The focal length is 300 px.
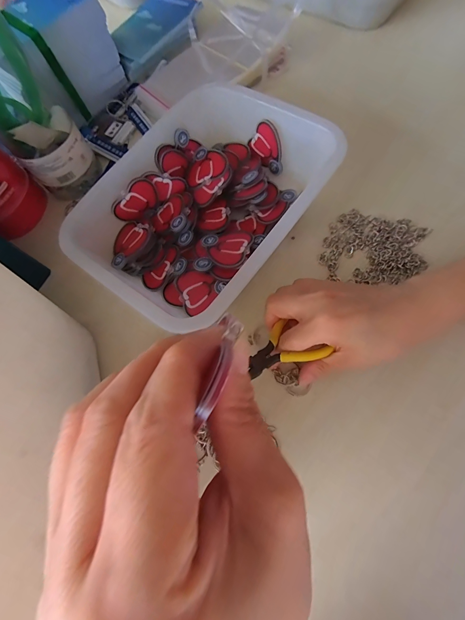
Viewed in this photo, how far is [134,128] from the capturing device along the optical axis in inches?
15.77

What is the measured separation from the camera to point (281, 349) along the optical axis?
0.244m

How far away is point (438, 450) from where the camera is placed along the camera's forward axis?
0.251 metres

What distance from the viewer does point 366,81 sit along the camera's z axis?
559mm

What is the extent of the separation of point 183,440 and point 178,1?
61.1cm

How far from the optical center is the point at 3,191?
12.71 inches

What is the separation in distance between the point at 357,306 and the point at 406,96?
56.8 cm

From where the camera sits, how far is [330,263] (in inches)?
11.94

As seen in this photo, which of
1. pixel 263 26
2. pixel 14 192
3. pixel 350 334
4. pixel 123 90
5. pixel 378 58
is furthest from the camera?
pixel 378 58

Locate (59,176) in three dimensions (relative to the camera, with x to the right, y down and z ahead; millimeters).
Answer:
(-197, -152, 341)

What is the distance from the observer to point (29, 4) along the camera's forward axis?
339mm

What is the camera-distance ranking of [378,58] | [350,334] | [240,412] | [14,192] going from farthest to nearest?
[378,58] → [14,192] → [350,334] → [240,412]

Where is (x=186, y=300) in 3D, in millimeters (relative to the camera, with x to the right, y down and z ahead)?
(-45, -9, 293)

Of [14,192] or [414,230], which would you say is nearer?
[414,230]

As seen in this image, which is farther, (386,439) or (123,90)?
(123,90)

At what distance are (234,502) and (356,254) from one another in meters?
0.277

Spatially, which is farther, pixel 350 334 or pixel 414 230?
pixel 414 230

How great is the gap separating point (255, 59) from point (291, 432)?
425mm

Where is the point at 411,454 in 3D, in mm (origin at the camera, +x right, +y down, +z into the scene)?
(149, 120, 249)

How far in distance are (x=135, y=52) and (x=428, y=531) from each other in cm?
63.4

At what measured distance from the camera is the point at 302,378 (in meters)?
0.260

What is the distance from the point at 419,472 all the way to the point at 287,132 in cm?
33.9

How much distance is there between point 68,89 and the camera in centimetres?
37.5
